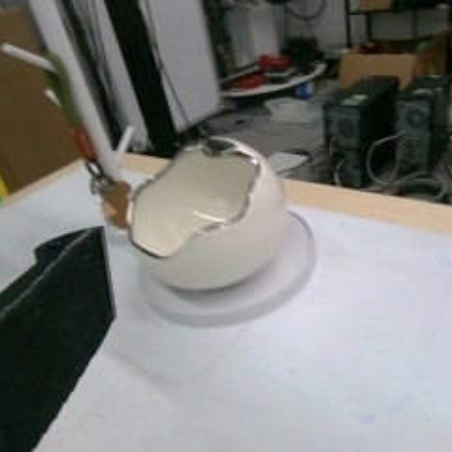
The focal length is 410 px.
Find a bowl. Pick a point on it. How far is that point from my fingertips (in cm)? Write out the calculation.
Where the fingertips would meet: at (294, 249), depth ~ 11.2 cm
Bowl: at (208, 213), depth ~ 39.4 cm
Ahead = object depth - fingertip depth = 39.4 - 11.2 = 28.2 cm
Right of the fingertips ~ -6.1 cm
Down from the fingertips ~ -1.7 cm
Total distance = sqrt(ahead**2 + right**2 + down**2) = sqrt(28.2**2 + (-6.1)**2 + (-1.7)**2) = 28.9 cm
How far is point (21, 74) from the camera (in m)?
1.72
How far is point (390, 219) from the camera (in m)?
0.44
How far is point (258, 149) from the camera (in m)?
2.27
